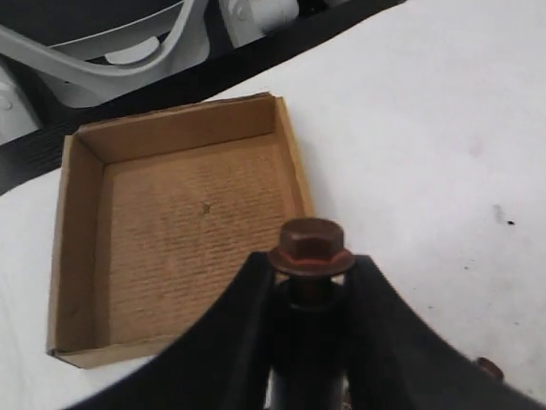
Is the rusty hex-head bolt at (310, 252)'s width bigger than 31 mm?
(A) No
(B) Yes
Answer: A
